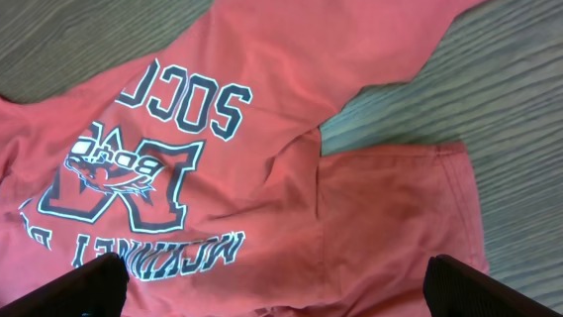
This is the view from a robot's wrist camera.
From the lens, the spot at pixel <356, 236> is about 28 cm away.
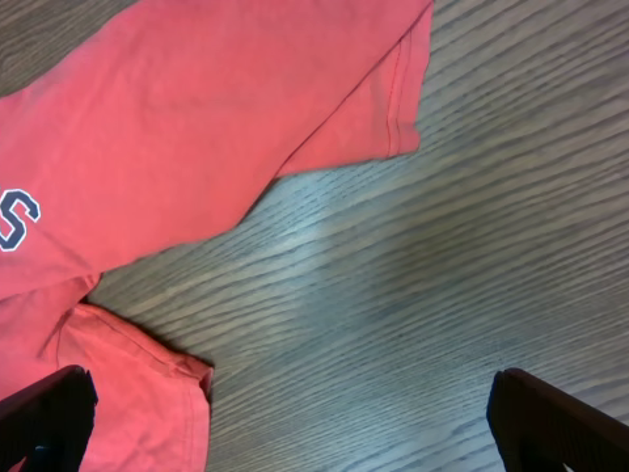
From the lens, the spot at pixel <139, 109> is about 28 cm away.
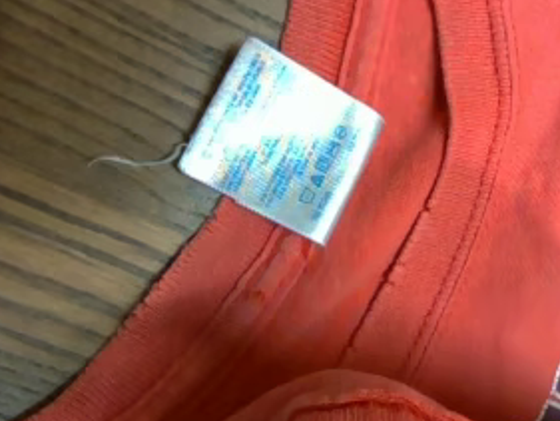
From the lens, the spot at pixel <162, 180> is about 15 cm away.
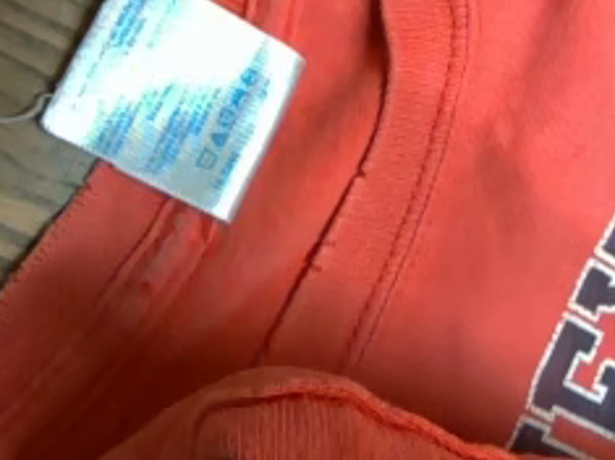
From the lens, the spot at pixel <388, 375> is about 17 cm away.
